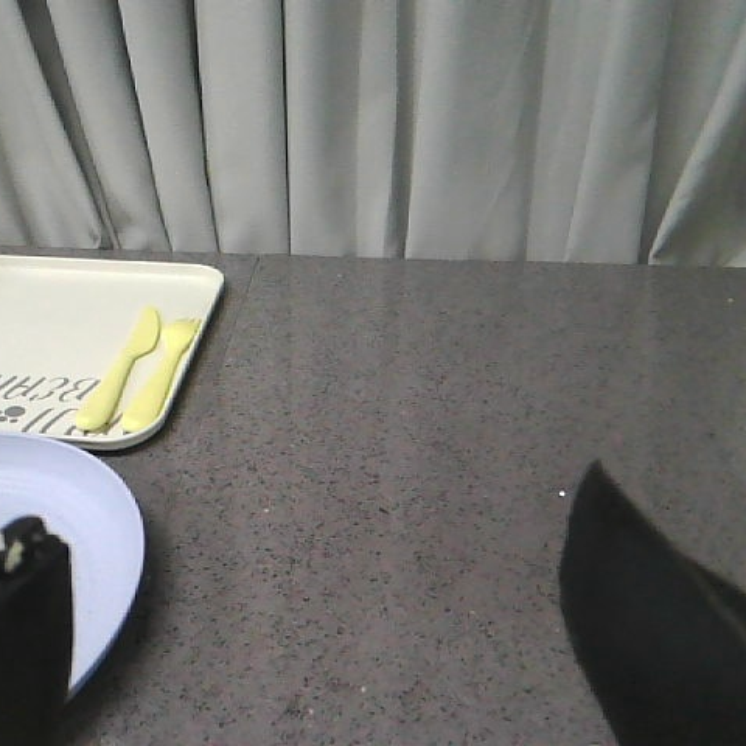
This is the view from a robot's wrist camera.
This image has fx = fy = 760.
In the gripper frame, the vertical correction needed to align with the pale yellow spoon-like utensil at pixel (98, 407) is 14.4 cm down.
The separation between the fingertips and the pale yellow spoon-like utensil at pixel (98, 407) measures 42.2 cm.
